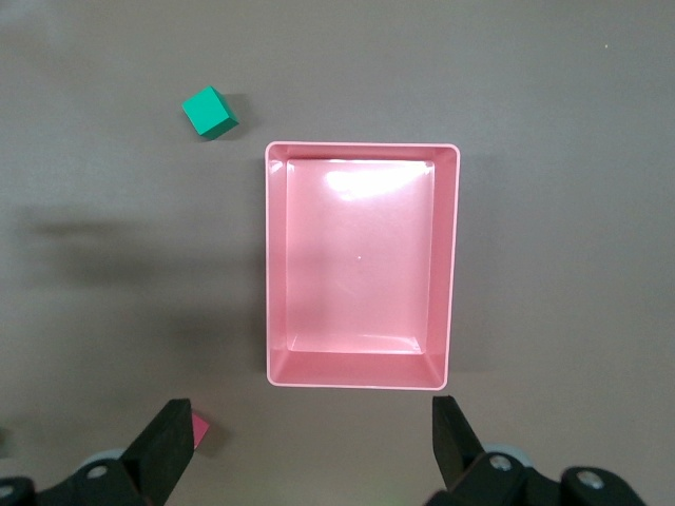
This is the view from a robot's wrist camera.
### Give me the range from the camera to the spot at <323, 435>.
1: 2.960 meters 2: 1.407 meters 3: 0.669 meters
3: 0.669 meters

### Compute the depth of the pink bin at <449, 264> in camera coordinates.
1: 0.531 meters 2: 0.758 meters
1: 0.531 meters

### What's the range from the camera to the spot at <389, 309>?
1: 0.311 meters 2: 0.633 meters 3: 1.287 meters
2: 0.633 meters

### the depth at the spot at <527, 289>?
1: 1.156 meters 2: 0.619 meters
2: 0.619 meters

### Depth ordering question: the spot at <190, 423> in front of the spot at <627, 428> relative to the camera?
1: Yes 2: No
1: Yes

